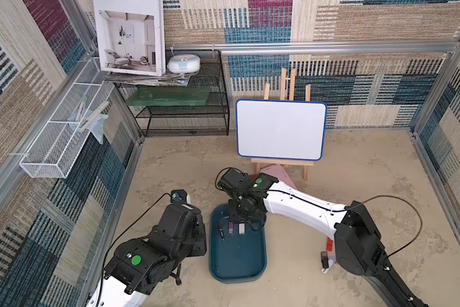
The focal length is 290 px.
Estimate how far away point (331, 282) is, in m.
0.851
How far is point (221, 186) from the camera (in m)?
0.747
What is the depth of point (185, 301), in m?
0.821
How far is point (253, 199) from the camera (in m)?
0.662
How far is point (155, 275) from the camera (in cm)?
46.5
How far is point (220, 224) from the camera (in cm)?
95.9
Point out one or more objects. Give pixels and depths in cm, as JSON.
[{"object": "white board blue frame", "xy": [302, 135], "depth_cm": 97.5}]
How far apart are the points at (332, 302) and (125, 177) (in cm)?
88.5
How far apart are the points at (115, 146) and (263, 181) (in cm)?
70.8
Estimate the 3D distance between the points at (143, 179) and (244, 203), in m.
0.575
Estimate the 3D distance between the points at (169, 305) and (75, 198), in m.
0.419
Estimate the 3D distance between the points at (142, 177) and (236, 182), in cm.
54.0
